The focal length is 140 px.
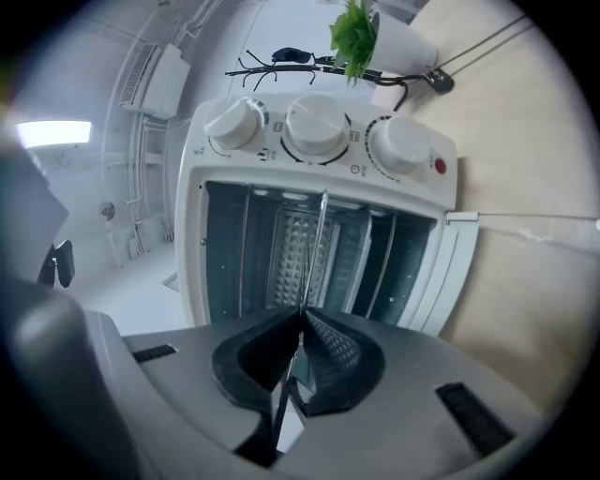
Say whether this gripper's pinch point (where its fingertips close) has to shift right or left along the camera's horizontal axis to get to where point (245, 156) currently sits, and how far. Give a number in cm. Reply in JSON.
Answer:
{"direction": "left", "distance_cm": 3.4}

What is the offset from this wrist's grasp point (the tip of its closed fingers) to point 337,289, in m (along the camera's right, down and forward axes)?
(0.097, 0.079, 0.219)

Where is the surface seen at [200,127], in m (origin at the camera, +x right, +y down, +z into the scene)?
(-0.089, -0.096, 0.091)

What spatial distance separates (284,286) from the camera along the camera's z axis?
0.372 meters

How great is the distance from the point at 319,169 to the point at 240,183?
0.213 ft

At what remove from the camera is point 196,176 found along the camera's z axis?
0.337 ft

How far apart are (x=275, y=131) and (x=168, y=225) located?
2.617 meters

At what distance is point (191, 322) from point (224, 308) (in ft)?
0.157

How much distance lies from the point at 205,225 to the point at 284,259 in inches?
10.04

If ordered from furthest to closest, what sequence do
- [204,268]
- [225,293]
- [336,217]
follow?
[336,217] → [225,293] → [204,268]

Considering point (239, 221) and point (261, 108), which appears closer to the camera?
point (261, 108)

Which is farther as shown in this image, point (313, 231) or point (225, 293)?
point (313, 231)

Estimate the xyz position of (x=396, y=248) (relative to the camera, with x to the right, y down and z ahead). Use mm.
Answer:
(119, 17, 155)

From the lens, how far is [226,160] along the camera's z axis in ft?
0.311

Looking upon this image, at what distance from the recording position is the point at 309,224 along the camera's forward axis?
1.123 feet

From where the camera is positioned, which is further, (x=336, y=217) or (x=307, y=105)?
(x=336, y=217)

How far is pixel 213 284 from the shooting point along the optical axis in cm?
14.0

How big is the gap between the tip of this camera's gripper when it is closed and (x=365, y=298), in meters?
0.123

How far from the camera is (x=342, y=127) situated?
70mm

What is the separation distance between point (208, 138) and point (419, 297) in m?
0.239

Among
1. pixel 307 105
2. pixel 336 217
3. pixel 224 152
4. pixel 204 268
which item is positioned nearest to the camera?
pixel 307 105

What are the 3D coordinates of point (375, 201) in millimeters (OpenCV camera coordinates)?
(57, -26, 98)

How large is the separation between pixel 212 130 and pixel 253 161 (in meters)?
0.038

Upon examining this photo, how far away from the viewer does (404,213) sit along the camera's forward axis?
113 millimetres

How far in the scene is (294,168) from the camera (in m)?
0.092

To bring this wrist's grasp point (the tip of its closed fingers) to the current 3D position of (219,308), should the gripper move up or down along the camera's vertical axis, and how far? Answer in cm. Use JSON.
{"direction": "down", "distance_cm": 4.2}

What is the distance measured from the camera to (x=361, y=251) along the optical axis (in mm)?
132
